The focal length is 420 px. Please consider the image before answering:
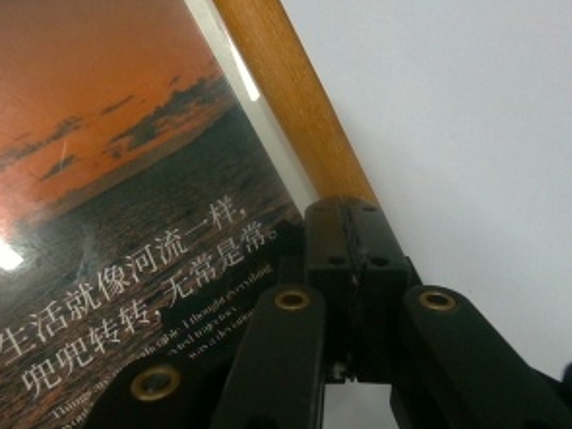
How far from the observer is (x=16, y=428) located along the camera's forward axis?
91mm

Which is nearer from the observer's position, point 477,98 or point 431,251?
point 431,251

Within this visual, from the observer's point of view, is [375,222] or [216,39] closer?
[375,222]

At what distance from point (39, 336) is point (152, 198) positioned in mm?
41

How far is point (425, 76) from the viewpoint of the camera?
0.176 meters

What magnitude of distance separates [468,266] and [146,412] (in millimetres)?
114

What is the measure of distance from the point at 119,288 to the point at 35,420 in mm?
32

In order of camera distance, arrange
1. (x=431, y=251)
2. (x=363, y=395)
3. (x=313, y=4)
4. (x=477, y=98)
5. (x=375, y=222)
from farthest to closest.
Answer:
(x=313, y=4) > (x=477, y=98) > (x=431, y=251) > (x=363, y=395) > (x=375, y=222)

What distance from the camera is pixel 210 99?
0.120m

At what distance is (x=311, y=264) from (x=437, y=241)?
78 mm

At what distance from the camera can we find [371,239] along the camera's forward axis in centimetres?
8.5

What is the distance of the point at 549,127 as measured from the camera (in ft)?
0.543

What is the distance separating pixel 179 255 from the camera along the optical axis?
0.347 feet

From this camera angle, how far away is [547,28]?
0.637 feet

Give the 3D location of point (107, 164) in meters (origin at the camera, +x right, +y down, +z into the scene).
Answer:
(-0.046, -0.013, 0.110)

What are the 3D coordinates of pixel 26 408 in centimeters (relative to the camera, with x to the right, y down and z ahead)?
(-5.6, 4.2, 9.2)

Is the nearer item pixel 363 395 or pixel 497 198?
pixel 363 395

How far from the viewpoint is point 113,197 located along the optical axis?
0.109m

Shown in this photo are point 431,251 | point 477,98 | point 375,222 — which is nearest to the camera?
point 375,222

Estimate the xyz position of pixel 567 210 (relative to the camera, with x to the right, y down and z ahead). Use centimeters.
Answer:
(10.1, -0.1, 14.8)

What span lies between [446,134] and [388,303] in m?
0.107

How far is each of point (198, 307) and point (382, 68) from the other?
12.9cm

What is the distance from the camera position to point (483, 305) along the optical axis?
0.428ft
